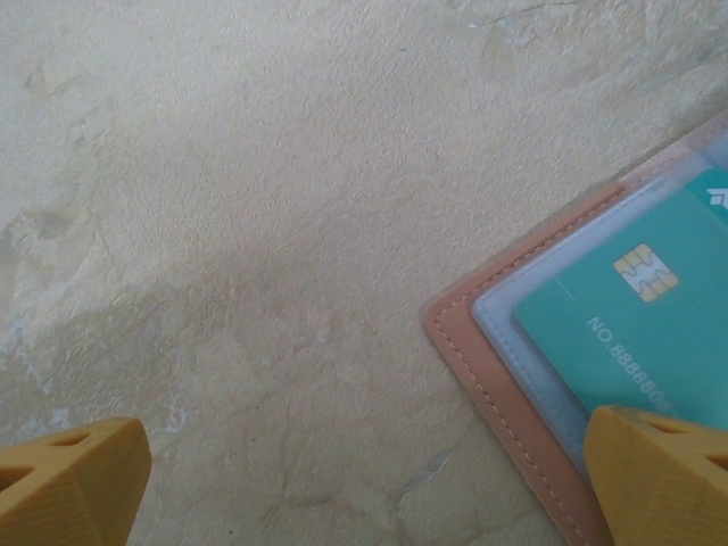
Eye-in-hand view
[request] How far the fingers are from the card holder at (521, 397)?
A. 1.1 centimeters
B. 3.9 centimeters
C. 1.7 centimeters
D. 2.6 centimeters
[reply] B
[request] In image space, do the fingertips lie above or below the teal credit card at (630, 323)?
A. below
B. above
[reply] A
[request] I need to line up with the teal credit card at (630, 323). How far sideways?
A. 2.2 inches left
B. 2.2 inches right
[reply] B
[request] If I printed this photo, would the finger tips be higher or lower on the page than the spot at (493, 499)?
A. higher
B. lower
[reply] A
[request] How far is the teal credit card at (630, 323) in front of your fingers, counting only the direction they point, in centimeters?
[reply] 1.0 centimeters.
